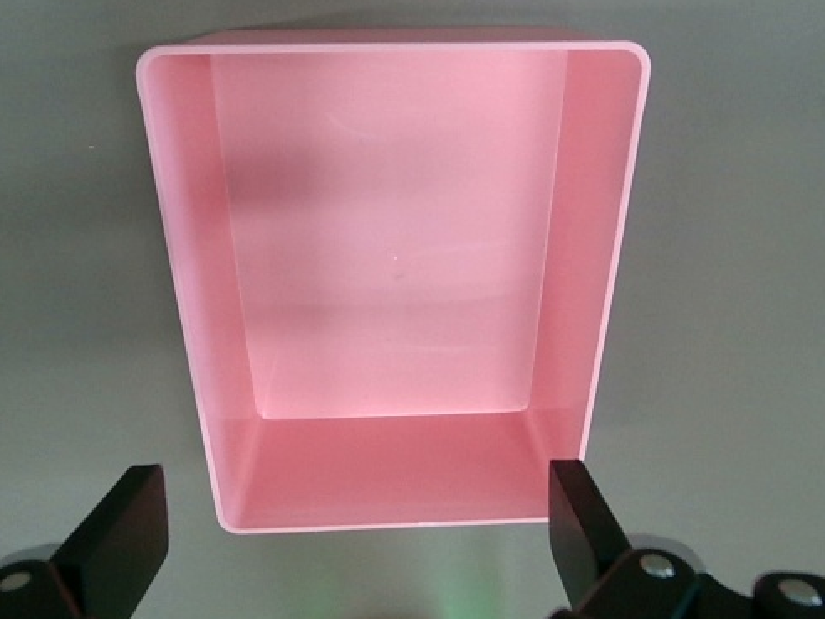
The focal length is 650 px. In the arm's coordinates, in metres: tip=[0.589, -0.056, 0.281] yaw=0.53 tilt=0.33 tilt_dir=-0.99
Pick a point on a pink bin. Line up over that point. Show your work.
Pink bin: pixel (391, 203)
Where the gripper would land: (371, 138)
Gap right in the image ~ 0.012 m
Gap up in the image ~ -0.047 m
Image right, in the arm's axes = (cos(yaw), sin(yaw)) = (cos(0.53), sin(0.53)) = (0.863, 0.506)
Image up, in the arm's axes = (-sin(yaw), cos(yaw)) = (-0.506, 0.863)
Move = gap right * image right + gap up * image up = 0.012 * (0.863, 0.506) + (-0.047) * (-0.506, 0.863) = (0.034, -0.034) m
Goal = tip + move = (0.589, -0.056) + (0.034, -0.034) = (0.623, -0.090) m
Length of the move = sqrt(0.034**2 + (-0.034)**2) = 0.048 m
Already lined up (within 0.02 m)? 0.048 >= 0.02, so no
